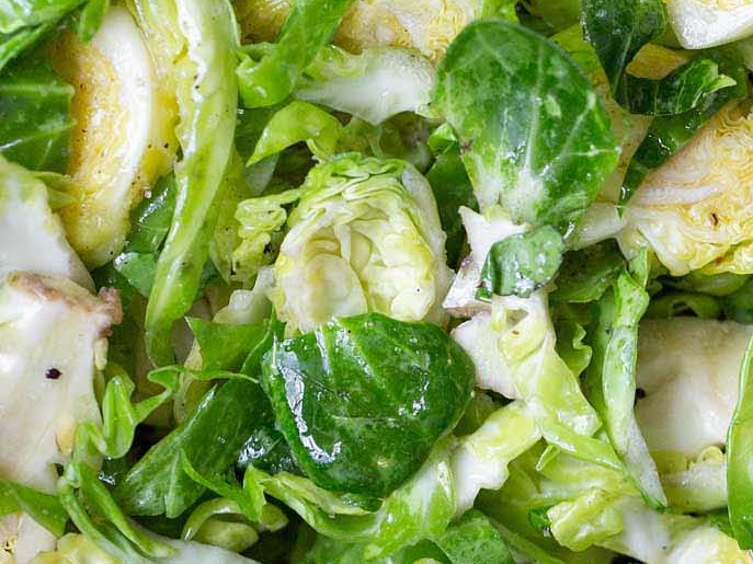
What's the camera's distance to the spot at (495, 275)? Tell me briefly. 251 mm.
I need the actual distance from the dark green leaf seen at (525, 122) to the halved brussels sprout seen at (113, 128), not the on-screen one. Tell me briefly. About 44 mm.
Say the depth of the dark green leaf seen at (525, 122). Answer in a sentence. That's 249 mm.
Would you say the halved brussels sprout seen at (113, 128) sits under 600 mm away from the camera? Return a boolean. true
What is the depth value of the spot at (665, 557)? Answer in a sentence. That's 262 mm.
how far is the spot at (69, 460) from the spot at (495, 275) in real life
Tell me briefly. Just about 49 mm.
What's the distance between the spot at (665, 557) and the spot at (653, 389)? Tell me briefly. Roughly 18 mm in a straight line.
